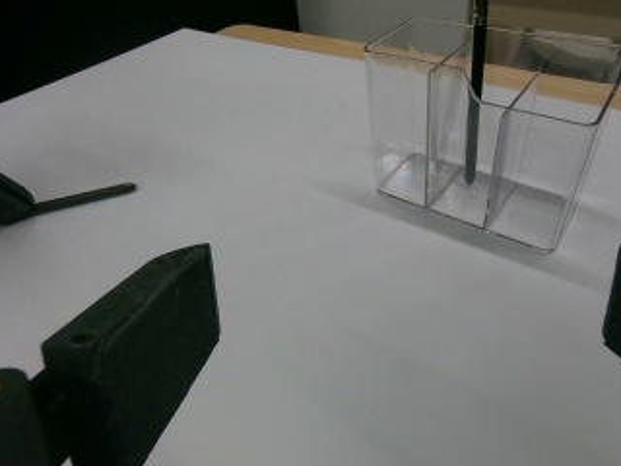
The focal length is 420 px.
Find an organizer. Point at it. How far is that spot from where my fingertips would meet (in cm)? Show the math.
Where the fingertips would meet: pixel (404, 265), depth ≈ 11.2 cm
Organizer: pixel (554, 72), depth ≈ 23.9 cm
Forward = object depth − fingertip depth = 23.9 − 11.2 = 12.7 cm
Right of the fingertips ≈ 9.5 cm
Down from the fingertips ≈ -10.0 cm
Distance = √(forward² + right² + down²) = √(12.7² + 9.5² + (-10.0)²) = 18.7 cm
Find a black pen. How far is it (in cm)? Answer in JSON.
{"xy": [480, 24], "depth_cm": 23.8}
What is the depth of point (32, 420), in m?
0.051
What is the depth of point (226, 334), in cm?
22.3
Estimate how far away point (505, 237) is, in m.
0.260
